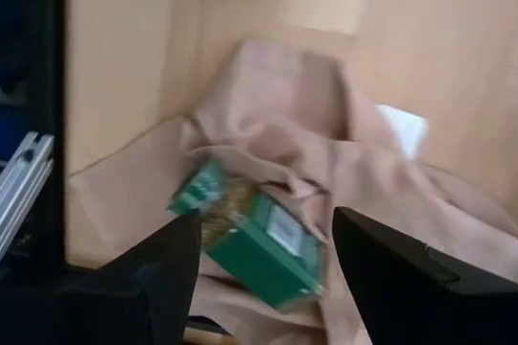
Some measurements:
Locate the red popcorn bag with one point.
Not in this picture.
